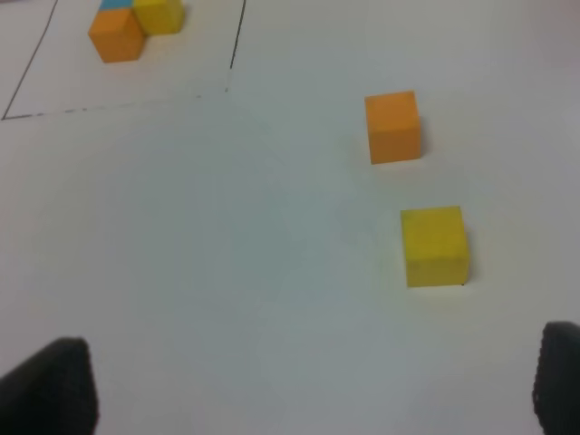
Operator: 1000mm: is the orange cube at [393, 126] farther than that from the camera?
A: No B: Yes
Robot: A
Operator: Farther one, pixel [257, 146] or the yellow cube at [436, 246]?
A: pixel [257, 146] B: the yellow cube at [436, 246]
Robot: A
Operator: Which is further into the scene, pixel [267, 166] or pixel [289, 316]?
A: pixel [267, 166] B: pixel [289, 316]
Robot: A
